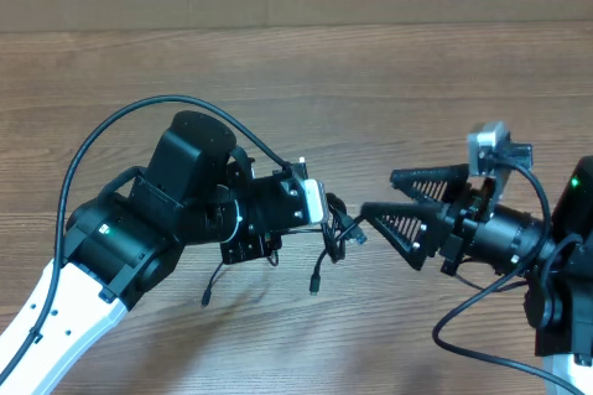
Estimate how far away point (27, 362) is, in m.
0.407
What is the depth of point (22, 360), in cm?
40.7
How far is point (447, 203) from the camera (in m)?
0.604
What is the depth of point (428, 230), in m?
0.527
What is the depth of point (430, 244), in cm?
52.2
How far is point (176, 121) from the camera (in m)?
0.462
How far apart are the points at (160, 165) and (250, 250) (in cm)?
15.1
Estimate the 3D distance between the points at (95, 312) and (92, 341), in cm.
3.9
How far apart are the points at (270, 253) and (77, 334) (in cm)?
21.1
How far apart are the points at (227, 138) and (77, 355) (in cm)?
21.4
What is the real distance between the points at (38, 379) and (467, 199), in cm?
40.8
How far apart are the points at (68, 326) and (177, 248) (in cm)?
10.7
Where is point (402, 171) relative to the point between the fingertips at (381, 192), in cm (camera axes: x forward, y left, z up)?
1.7, -2.8, 2.4
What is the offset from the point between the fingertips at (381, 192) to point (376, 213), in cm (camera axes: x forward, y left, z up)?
-3.5, 1.5, -2.3
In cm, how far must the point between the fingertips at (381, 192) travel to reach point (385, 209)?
4.9
